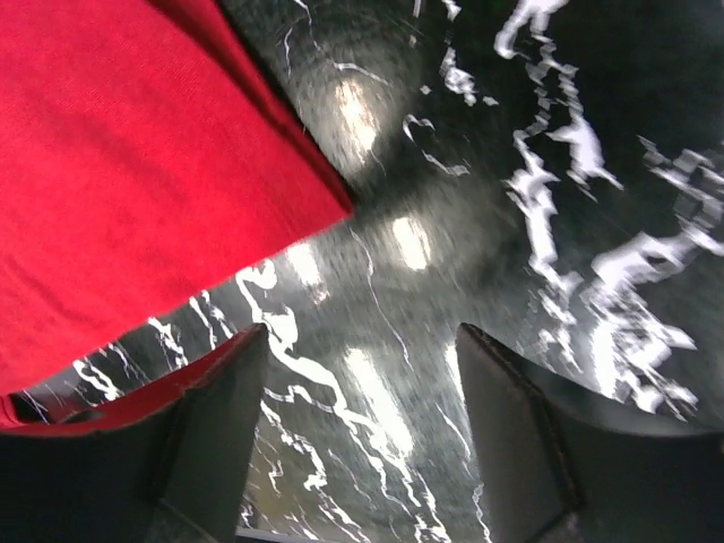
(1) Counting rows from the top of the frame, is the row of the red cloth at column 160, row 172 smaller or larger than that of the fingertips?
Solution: smaller
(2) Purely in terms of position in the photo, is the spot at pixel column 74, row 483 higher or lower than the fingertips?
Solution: lower
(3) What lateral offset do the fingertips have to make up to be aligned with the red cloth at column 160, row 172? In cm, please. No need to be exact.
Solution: 7 cm to the left
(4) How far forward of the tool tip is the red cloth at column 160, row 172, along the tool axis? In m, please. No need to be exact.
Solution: 0.05 m
